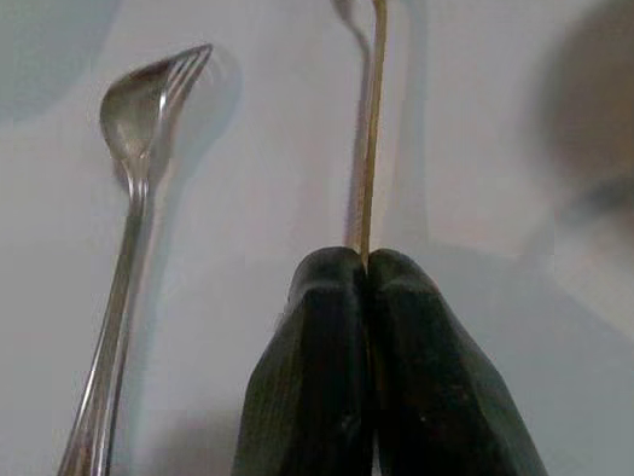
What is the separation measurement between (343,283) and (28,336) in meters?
0.11

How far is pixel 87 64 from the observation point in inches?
8.12

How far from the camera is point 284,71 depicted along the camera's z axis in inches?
5.85

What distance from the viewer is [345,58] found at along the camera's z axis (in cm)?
14.0

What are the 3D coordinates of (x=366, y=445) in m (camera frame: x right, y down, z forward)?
(0.006, 0.026, 0.061)

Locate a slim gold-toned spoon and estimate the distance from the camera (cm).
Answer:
[373, 104], 12.9 cm

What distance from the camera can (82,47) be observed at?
21.7cm

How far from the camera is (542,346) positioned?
0.286 feet

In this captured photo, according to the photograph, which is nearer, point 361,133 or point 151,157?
point 361,133

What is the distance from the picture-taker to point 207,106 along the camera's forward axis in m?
0.15

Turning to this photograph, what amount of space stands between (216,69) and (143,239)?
63mm

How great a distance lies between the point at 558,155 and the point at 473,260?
2.9 cm

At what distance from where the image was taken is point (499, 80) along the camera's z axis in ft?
0.38

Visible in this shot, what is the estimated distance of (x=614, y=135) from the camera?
3.91 inches

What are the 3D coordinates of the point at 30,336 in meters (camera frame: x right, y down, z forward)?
(-0.082, 0.028, 0.142)

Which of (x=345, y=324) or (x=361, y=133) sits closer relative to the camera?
(x=345, y=324)

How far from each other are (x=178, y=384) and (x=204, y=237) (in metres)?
0.04

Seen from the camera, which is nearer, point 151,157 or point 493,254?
point 493,254
